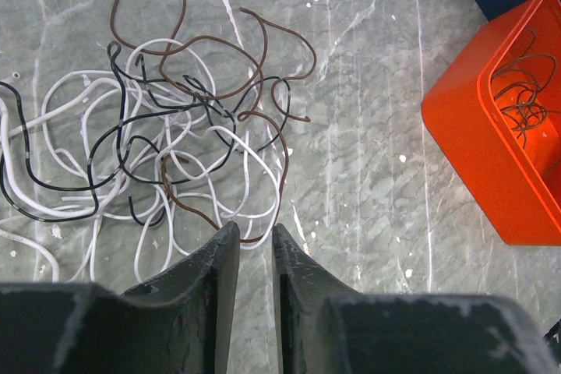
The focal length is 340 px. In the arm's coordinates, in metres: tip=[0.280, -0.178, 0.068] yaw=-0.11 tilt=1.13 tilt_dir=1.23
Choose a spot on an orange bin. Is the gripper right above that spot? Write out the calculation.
Orange bin: pixel (538, 200)
Going straight down, the gripper lands at: (213, 235)
Offset right in the picture ~ 0.262 m
Offset up in the picture ~ 0.036 m
Picture right, in the arm's axes = (cos(yaw), sin(yaw)) = (cos(-0.11), sin(-0.11)) = (0.994, -0.110)
Picture up, in the arm's axes = (-sin(yaw), cos(yaw)) = (0.110, 0.994)
Move = offset right * picture right + offset up * picture up = 0.262 * (0.994, -0.110) + 0.036 * (0.110, 0.994) = (0.264, 0.007) m
Target = tip + move = (0.280, -0.178) + (0.264, 0.007) = (0.544, -0.171) m
Length of the move = sqrt(0.264**2 + 0.007**2) = 0.264 m
Lined up (within 0.02 m)? 0.264 >= 0.02, so no
